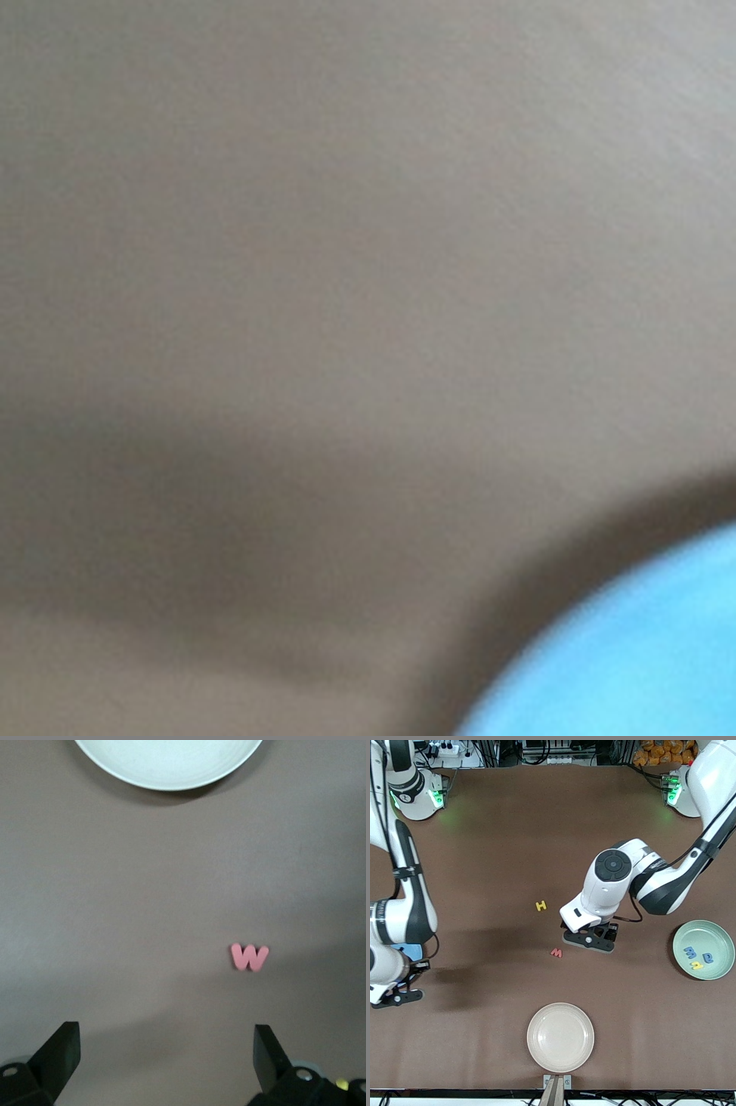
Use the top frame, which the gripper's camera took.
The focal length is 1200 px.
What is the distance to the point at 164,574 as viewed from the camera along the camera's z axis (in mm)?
251

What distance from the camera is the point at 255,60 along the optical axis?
0.746ft

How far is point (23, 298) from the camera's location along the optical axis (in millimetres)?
239

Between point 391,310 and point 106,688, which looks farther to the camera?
point 106,688

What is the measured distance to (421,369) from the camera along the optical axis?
0.239 meters

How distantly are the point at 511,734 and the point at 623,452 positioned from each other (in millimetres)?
62

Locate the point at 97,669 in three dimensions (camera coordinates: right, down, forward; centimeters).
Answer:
(-5.6, 6.4, 25.7)

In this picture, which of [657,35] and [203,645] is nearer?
[657,35]

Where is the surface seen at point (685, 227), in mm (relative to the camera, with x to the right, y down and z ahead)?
(62, -27, 230)

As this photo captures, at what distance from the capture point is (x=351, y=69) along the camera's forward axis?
0.227 meters

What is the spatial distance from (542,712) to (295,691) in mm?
53

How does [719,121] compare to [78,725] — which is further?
[78,725]

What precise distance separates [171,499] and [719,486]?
11.2 centimetres

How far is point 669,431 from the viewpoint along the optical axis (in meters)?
0.239

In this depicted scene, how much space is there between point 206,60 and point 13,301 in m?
0.059

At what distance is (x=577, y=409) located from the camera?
0.784 feet

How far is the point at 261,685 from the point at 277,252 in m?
0.092

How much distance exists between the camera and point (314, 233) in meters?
0.234

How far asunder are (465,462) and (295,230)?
5.7 cm

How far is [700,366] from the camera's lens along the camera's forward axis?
0.774 feet

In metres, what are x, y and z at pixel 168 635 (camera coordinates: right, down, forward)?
(-0.041, 0.056, 0.254)
